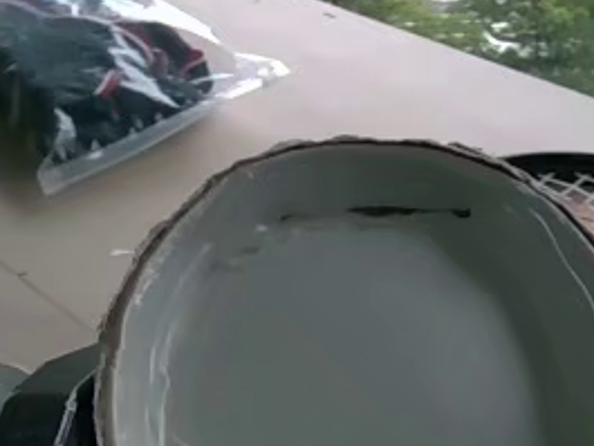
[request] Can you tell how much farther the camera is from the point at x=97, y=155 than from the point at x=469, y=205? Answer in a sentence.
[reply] How much farther the point at x=97, y=155 is than the point at x=469, y=205 from the camera: 40.8 cm.
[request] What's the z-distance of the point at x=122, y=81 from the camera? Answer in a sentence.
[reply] The distance between the lens and the point at x=122, y=81 is 52.3 cm.
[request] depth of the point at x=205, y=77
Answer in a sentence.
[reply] The scene depth at the point at x=205, y=77 is 54.9 cm.
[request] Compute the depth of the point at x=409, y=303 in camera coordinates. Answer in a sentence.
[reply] Seen from the camera, the point at x=409, y=303 lies at a depth of 8.5 cm.
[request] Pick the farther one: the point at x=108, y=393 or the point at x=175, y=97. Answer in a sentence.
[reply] In terms of distance to the camera, between the point at x=108, y=393 and the point at x=175, y=97 the larger belongs to the point at x=175, y=97.
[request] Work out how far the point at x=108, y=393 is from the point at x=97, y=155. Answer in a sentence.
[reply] The point at x=108, y=393 and the point at x=97, y=155 are 43.3 cm apart.
